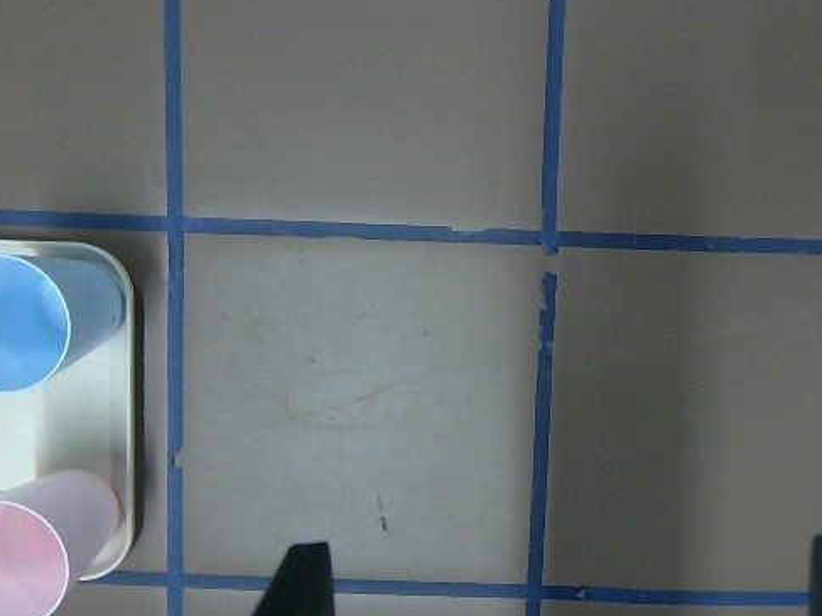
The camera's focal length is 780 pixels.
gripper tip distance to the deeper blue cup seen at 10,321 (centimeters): 44.7
